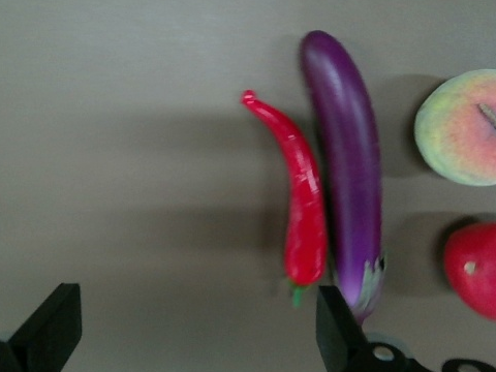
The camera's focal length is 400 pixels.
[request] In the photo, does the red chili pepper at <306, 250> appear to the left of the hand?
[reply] no
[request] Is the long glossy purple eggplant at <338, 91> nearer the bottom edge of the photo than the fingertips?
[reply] No.
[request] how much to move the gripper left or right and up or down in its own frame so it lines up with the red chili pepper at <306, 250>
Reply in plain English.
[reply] Move 2.9 inches right and 1.4 inches down.
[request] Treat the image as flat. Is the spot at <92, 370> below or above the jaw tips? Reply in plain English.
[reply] In the image, the spot at <92, 370> is below the jaw tips.
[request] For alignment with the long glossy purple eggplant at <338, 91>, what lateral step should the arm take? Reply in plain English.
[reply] Should be 3.5 inches right.
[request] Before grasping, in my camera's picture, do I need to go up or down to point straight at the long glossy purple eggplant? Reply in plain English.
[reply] Up, in its own frame.
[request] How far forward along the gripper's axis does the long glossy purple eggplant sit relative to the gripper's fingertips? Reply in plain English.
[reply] 4.8 inches forward.
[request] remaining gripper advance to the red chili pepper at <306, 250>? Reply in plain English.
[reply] 5.9 inches along the approach axis.
